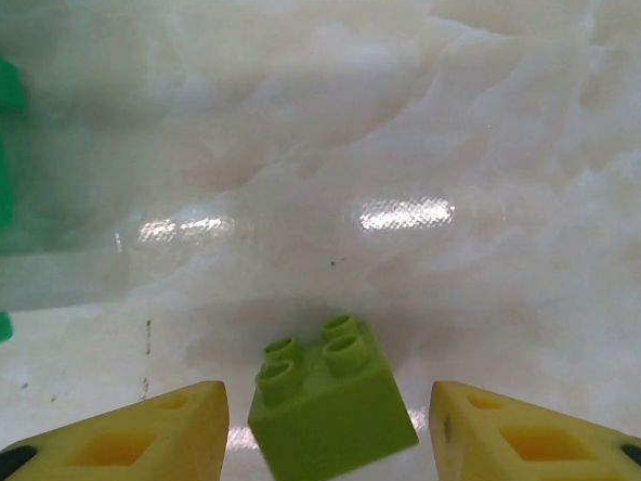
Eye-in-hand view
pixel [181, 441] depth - 2.6 inches.
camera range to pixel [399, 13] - 4.3 inches.
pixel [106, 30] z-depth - 4.2 inches.
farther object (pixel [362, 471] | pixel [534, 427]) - Pixel [362, 471].
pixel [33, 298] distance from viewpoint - 4.4 inches.
